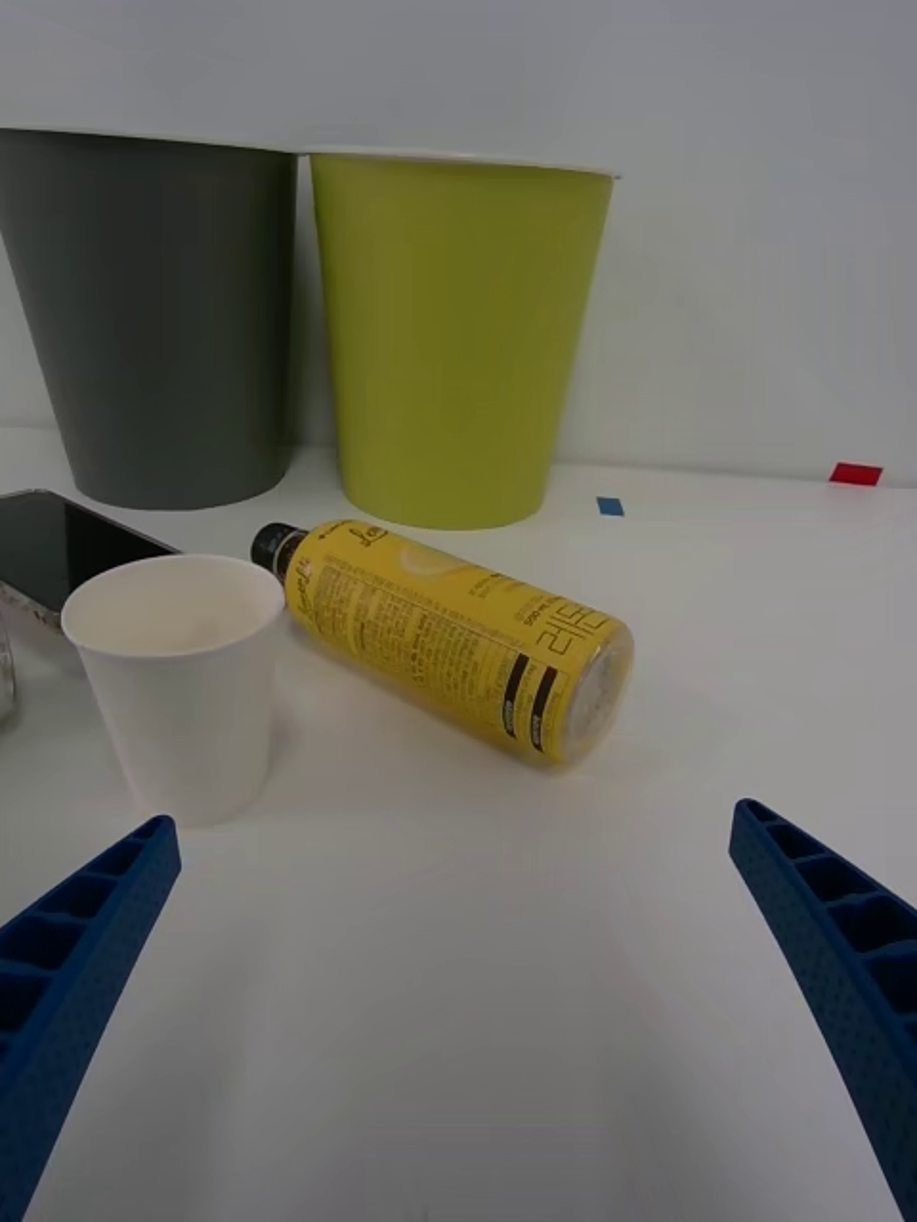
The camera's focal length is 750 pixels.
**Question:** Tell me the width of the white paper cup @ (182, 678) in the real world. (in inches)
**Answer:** around 2.5 inches

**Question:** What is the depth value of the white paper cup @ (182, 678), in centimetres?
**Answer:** around 23.5 centimetres

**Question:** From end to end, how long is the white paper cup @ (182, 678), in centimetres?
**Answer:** around 10.0 centimetres

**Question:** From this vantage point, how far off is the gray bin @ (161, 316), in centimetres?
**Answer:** around 45.6 centimetres

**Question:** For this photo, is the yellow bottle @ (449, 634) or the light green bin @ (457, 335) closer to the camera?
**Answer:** the yellow bottle

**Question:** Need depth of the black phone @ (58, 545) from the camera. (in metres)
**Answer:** around 0.397 metres

